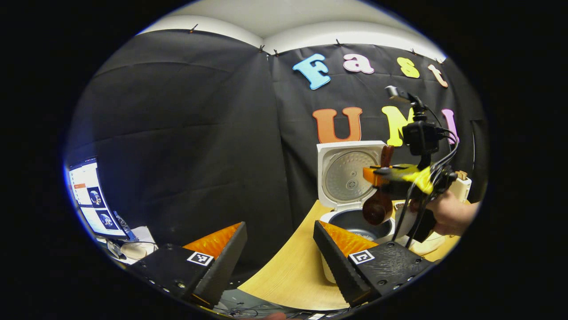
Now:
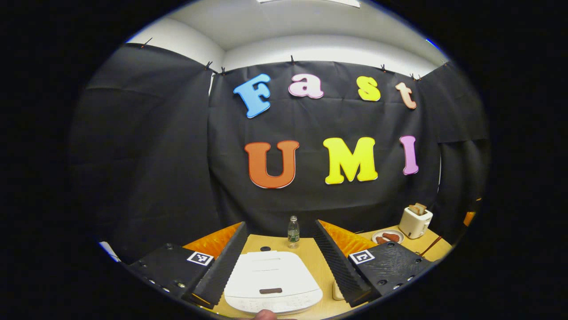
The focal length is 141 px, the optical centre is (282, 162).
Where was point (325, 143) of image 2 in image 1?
[383, 110]
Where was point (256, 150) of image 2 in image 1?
[323, 116]
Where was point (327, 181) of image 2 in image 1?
[389, 144]
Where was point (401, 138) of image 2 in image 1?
[443, 111]
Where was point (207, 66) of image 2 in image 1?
[261, 48]
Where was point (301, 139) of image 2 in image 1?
[363, 106]
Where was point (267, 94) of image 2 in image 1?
[325, 70]
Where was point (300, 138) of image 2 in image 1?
[362, 106]
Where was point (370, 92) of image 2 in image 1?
[411, 70]
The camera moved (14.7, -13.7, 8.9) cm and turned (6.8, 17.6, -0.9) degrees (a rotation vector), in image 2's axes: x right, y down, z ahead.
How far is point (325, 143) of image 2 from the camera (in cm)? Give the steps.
In image 1: (383, 110)
Lens distortion: too large to triangulate
Depth by eye ≈ 72.8 cm
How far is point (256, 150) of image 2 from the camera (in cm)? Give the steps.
In image 1: (323, 116)
Lens distortion: too large to triangulate
Depth by eye ≈ 77.8 cm
